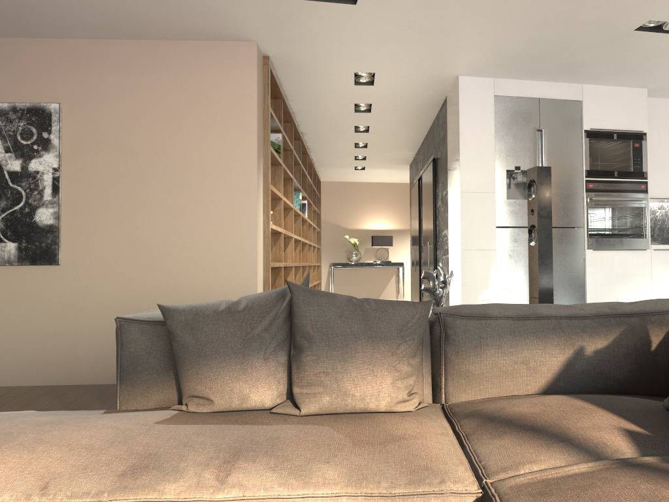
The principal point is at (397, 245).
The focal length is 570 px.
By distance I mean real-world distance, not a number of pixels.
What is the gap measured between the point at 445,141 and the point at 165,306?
436cm

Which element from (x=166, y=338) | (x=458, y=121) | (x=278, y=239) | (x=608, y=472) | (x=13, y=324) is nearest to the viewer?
(x=608, y=472)

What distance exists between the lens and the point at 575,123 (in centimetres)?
534

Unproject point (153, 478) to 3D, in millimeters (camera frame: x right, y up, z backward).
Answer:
(-513, -488, -1205)

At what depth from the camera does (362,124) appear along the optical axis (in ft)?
22.4

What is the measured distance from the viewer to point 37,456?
1.31 m

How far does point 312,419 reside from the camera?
5.10 ft

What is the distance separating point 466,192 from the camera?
16.6ft

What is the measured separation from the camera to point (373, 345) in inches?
66.5

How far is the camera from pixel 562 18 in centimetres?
391

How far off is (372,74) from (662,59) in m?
2.42

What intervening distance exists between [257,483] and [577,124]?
487cm

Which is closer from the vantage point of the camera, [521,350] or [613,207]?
[521,350]

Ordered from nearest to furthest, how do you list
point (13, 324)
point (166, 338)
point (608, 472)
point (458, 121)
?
point (608, 472) → point (166, 338) → point (13, 324) → point (458, 121)

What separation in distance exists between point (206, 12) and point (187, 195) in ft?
4.15

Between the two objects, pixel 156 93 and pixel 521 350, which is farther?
pixel 156 93

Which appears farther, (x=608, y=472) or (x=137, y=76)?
(x=137, y=76)

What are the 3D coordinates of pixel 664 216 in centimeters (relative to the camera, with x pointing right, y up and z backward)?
(287, 31, -618)

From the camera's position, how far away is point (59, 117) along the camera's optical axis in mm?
4131

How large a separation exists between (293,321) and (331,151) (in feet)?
22.9

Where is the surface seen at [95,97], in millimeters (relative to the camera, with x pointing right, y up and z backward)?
(-2200, 1077, -4179)

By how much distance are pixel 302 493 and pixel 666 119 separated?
5.79 metres

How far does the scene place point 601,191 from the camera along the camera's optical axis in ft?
17.6
